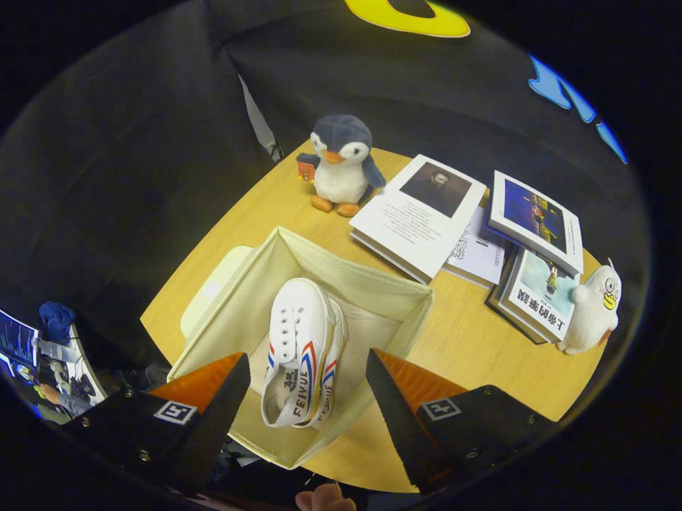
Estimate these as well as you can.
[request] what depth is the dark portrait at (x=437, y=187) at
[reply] Close to 0.428 metres.
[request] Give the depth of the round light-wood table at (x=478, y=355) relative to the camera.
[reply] Looks like 0.317 metres.
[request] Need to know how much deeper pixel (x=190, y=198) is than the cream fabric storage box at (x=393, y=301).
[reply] Looks like 0.477 metres.
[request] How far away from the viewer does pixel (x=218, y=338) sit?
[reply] Roughly 0.239 metres.
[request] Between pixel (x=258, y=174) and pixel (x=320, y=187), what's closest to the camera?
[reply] Should be pixel (x=320, y=187).
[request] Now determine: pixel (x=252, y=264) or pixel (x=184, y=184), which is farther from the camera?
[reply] Pixel (x=184, y=184), it's more distant.
